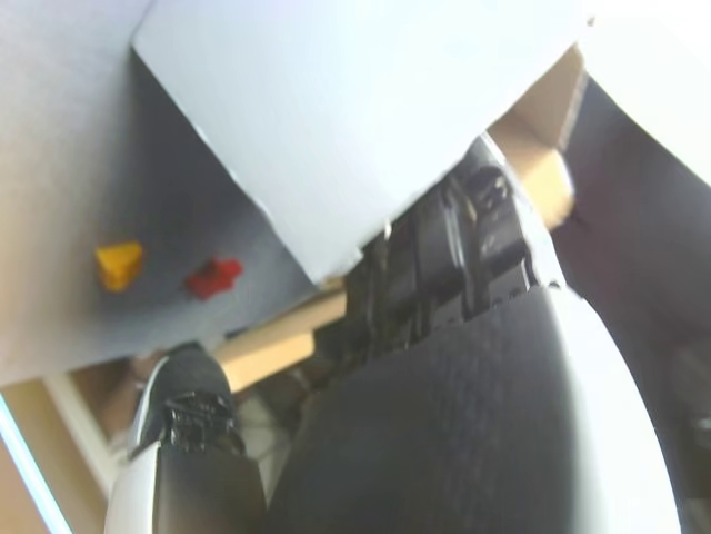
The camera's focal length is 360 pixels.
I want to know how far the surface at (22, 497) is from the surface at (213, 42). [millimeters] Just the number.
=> 605
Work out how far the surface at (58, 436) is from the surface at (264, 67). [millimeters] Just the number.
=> 642
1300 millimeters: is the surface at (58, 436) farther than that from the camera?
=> No
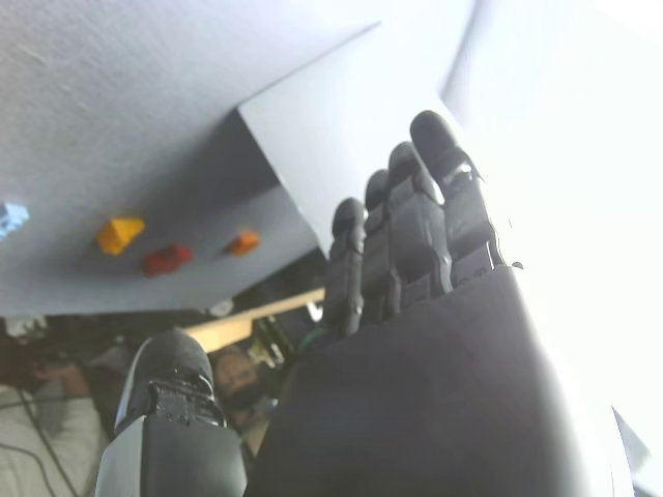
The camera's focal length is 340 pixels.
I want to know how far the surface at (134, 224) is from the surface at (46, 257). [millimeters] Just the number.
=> 83
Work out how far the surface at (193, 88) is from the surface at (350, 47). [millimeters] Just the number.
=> 126
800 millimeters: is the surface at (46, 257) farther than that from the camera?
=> No
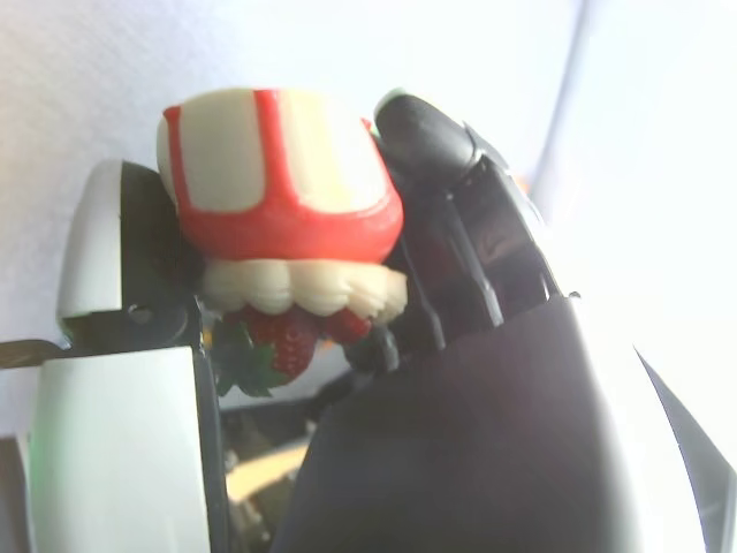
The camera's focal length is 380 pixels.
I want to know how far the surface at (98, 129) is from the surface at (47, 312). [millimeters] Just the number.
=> 147
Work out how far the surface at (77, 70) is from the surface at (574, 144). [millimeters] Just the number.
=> 398
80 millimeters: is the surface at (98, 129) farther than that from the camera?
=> Yes
